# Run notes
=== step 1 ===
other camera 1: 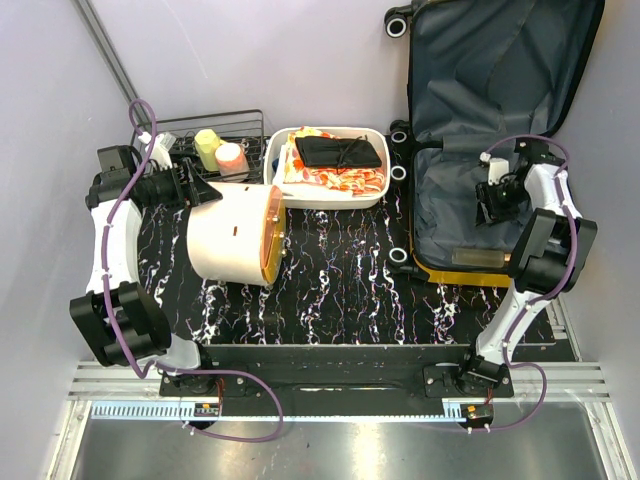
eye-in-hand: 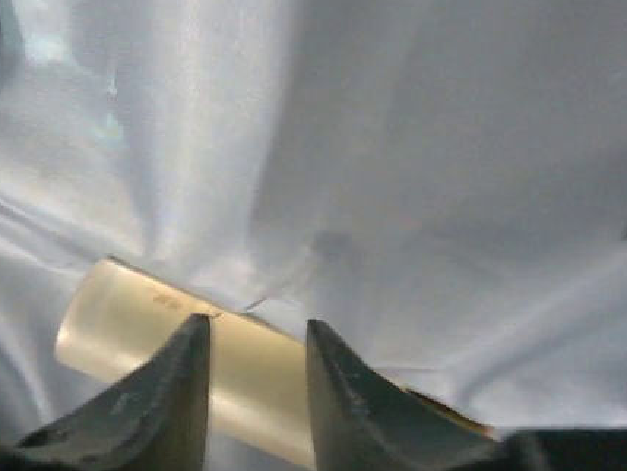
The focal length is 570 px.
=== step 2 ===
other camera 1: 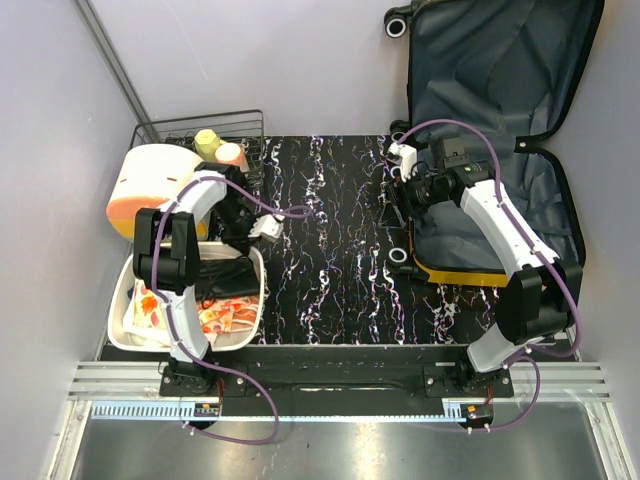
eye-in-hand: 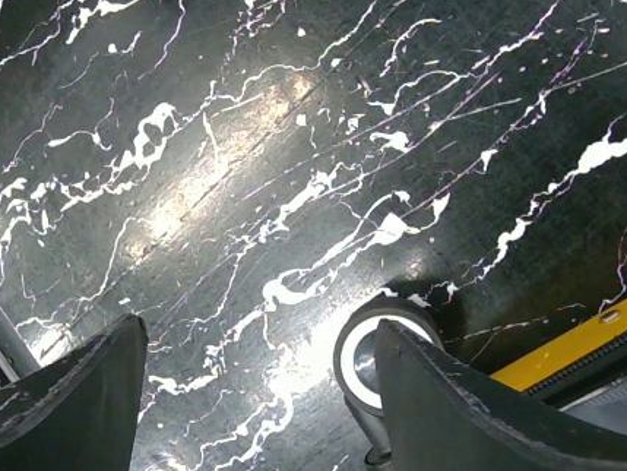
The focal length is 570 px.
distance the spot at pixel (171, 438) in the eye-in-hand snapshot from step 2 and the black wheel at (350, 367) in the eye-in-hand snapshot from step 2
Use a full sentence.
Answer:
distance from the spot at pixel (171, 438) in the eye-in-hand snapshot from step 2 to the black wheel at (350, 367) in the eye-in-hand snapshot from step 2 is roughly 0.16 meters
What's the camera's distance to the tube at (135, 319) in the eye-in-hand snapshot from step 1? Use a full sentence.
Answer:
The range from the camera to the tube at (135, 319) in the eye-in-hand snapshot from step 1 is 0.20 meters.
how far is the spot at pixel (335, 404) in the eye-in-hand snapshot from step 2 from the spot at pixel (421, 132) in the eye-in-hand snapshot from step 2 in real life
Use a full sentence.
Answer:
The real-world distance between the spot at pixel (421, 132) in the eye-in-hand snapshot from step 2 and the spot at pixel (335, 404) in the eye-in-hand snapshot from step 2 is approximately 0.16 meters.
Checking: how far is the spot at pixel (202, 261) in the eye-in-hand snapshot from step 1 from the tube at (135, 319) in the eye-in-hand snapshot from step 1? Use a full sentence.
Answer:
Measured in 3D, the distance from the spot at pixel (202, 261) in the eye-in-hand snapshot from step 1 to the tube at (135, 319) in the eye-in-hand snapshot from step 1 is 0.03 meters.
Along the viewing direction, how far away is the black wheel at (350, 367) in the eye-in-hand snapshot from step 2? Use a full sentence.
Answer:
The depth of the black wheel at (350, 367) in the eye-in-hand snapshot from step 2 is 0.28 meters.
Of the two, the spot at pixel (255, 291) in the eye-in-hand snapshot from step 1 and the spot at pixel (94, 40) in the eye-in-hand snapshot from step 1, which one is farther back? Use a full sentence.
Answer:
Measured from the camera, the farther of the spot at pixel (255, 291) in the eye-in-hand snapshot from step 1 and the spot at pixel (94, 40) in the eye-in-hand snapshot from step 1 is the spot at pixel (255, 291) in the eye-in-hand snapshot from step 1.
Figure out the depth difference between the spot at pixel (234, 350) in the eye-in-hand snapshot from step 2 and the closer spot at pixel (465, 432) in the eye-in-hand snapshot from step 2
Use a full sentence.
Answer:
The spot at pixel (234, 350) in the eye-in-hand snapshot from step 2 is more remote from the camera than the spot at pixel (465, 432) in the eye-in-hand snapshot from step 2 by 0.27 meters.
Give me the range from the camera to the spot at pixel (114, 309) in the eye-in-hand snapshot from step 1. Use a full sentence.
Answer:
Seen from the camera, the spot at pixel (114, 309) in the eye-in-hand snapshot from step 1 lies at a depth of 0.20 meters.
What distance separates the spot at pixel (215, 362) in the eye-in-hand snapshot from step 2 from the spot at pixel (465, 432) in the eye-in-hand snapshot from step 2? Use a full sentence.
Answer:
Going straight from the spot at pixel (215, 362) in the eye-in-hand snapshot from step 2 to the spot at pixel (465, 432) in the eye-in-hand snapshot from step 2 covers 0.29 meters.
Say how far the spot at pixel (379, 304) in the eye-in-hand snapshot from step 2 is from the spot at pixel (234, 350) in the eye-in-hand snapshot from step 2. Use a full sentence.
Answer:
distance from the spot at pixel (379, 304) in the eye-in-hand snapshot from step 2 to the spot at pixel (234, 350) in the eye-in-hand snapshot from step 2 is roughly 0.11 meters
